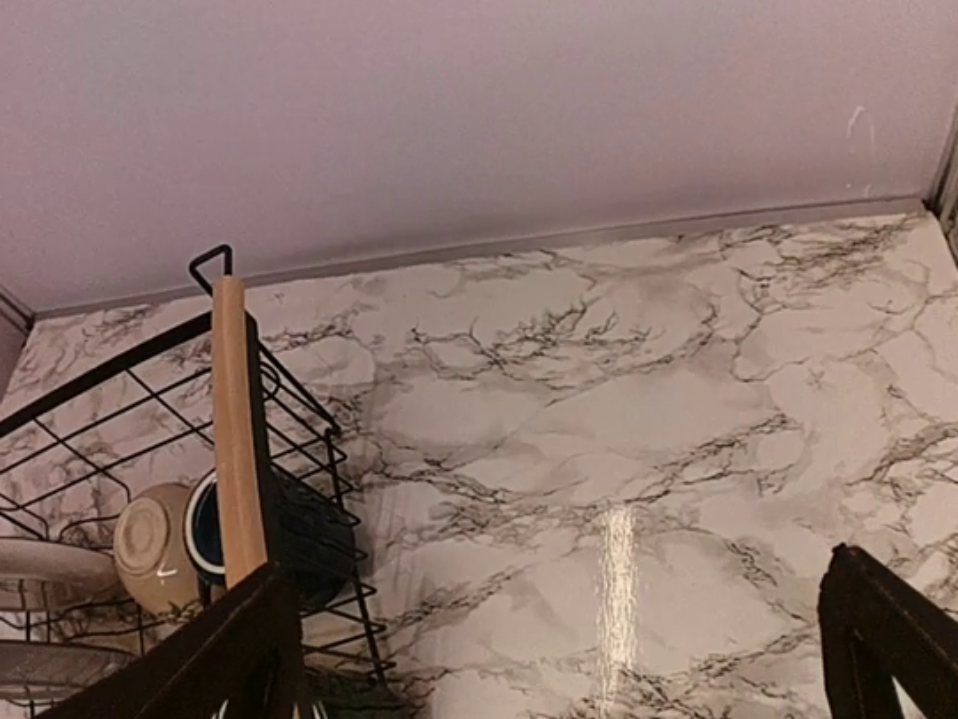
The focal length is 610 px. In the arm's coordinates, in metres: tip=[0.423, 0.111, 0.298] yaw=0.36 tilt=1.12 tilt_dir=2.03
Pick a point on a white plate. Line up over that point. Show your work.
White plate: at (87, 571)
Spot straight below the gripper: (648, 666)
Offset right in the image ≈ -0.375 m
Offset up in the image ≈ 0.023 m
Image right, in the arm's axes = (cos(yaw), sin(yaw)) = (cos(0.36), sin(0.36)) = (0.936, 0.352)
Image up, in the arm's axes = (-sin(yaw), cos(yaw)) = (-0.352, 0.936)
Move = offset right × image right + offset up × image up = -0.375 × (0.936, 0.352) + 0.023 × (-0.352, 0.936) = (-0.359, -0.110) m
New position = tip + move = (0.423, 0.111) + (-0.359, -0.110) = (0.064, 0.001) m
Distance to move = √((-0.359)² + (-0.110)²) = 0.375 m
Lined up already (within 0.02 m)? 0.375 ≥ 0.02, so no
